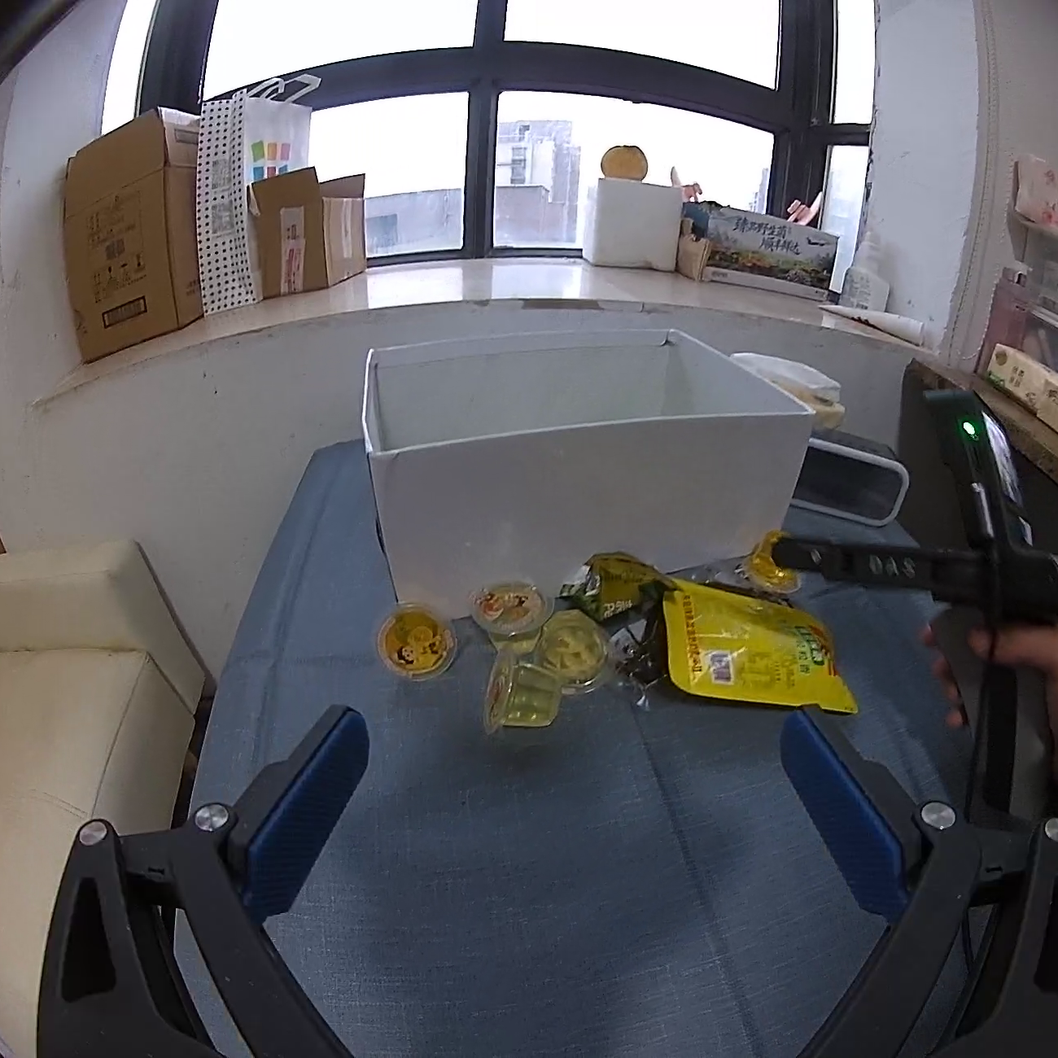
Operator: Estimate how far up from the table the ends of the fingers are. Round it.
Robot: 12cm
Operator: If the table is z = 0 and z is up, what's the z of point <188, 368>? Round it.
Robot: 10cm
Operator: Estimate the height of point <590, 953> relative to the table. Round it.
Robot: 0cm
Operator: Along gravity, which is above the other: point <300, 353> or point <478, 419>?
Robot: point <300, 353>
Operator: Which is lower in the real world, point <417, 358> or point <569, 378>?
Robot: point <569, 378>
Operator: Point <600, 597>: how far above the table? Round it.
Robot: 4cm
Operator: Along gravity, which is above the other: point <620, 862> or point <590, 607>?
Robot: point <590, 607>
